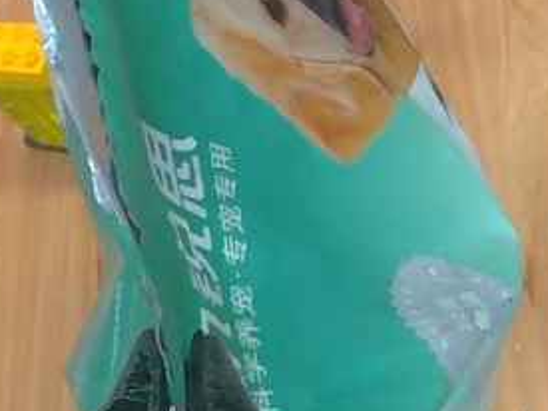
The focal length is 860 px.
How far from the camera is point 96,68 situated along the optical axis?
6.21 inches

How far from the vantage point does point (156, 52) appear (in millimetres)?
191

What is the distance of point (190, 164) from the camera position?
7.40 inches

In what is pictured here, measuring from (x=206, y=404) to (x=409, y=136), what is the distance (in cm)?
17.3

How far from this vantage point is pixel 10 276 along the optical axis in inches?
21.69

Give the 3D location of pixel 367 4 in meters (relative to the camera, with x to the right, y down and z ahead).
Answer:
(0.030, -0.066, 0.292)

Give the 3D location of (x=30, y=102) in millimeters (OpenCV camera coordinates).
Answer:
(-148, -62, 515)

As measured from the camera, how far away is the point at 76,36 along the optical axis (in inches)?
6.14

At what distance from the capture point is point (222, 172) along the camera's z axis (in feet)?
0.642

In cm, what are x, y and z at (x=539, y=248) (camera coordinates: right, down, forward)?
(13.7, 2.3, 46.6)

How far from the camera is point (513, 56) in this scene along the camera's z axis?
0.517 m

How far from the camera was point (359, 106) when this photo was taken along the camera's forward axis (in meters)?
0.253

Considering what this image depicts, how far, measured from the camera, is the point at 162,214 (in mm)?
170
